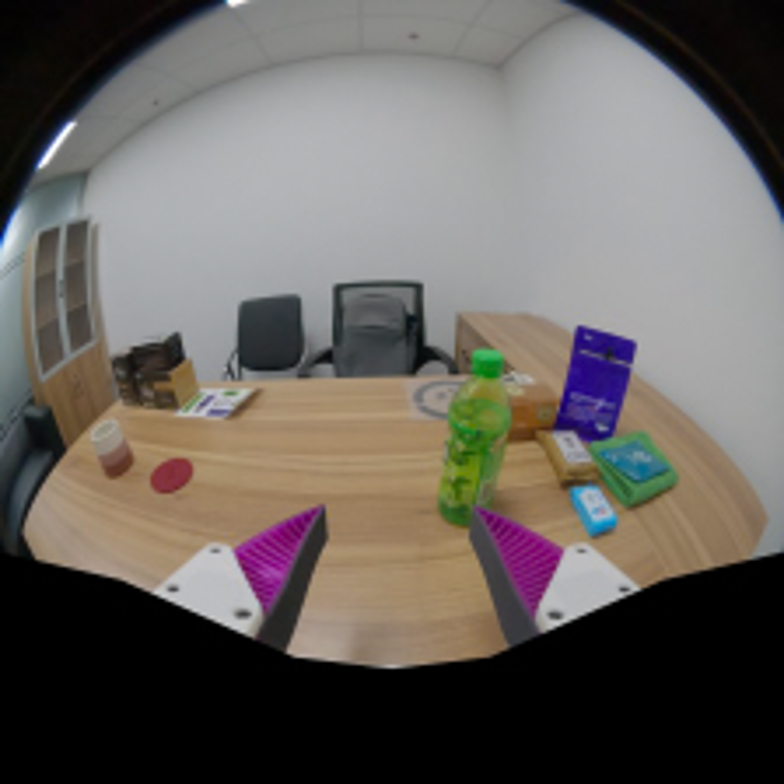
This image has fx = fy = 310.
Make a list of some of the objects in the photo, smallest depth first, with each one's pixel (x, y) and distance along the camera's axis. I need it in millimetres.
1. green plastic bottle: [481, 411]; 263 mm
2. blue small packet: [593, 509]; 297 mm
3. green folded cloth: [624, 491]; 316 mm
4. blue small packet: [635, 460]; 342 mm
5. red round coaster: [169, 477]; 374 mm
6. brown snack package: [568, 456]; 378 mm
7. purple pouch bag: [600, 362]; 421 mm
8. brown cardboard box: [533, 404]; 445 mm
9. black box: [166, 351]; 517 mm
10. brown cardboard box: [159, 390]; 545 mm
11. booklet: [211, 404]; 597 mm
12. black office chair: [379, 327]; 1236 mm
13. black office chair: [271, 330]; 1439 mm

